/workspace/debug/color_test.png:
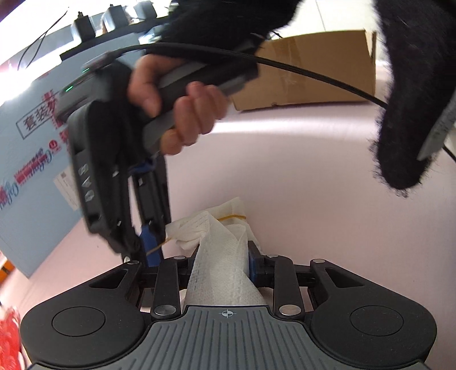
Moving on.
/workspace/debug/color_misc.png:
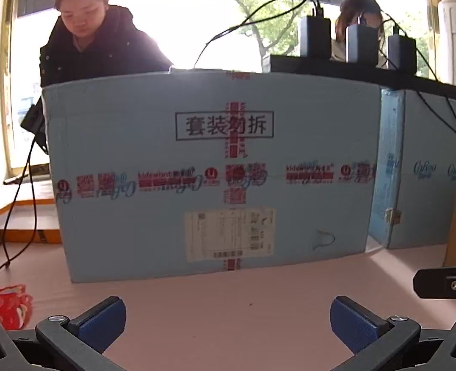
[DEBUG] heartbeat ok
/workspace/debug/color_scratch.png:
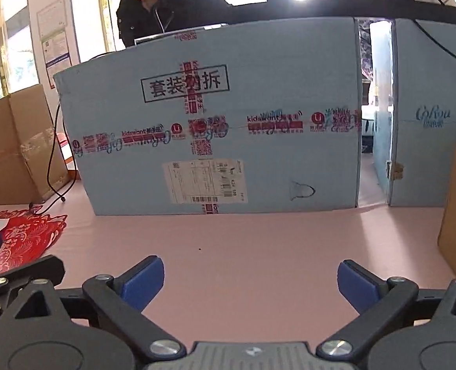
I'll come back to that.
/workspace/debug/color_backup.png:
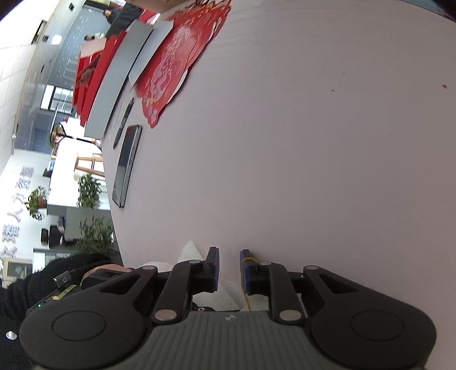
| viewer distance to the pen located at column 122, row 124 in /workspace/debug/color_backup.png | 46 centimetres. |
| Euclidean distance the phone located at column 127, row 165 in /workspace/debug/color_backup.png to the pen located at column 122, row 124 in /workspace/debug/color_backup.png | 17 centimetres. |
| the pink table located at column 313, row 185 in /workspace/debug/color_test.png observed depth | 21 centimetres. |
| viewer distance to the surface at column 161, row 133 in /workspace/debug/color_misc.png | 39 centimetres. |
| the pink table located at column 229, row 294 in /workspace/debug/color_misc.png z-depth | 39 centimetres. |
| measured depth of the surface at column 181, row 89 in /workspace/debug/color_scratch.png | 39 centimetres. |
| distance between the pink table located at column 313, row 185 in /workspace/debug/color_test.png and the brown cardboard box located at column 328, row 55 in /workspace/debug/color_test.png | 26 centimetres. |
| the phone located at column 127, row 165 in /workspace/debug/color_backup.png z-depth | 37 centimetres. |
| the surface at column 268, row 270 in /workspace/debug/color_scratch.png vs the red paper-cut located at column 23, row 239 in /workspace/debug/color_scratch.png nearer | The surface at column 268, row 270 in /workspace/debug/color_scratch.png. |
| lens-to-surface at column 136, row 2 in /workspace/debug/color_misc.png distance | 276 centimetres. |
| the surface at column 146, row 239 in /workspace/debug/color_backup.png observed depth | 30 centimetres. |
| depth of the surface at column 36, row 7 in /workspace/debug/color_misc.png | 229 centimetres. |
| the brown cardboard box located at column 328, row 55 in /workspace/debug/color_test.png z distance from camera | 28 centimetres. |
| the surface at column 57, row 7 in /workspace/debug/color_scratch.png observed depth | 149 centimetres. |
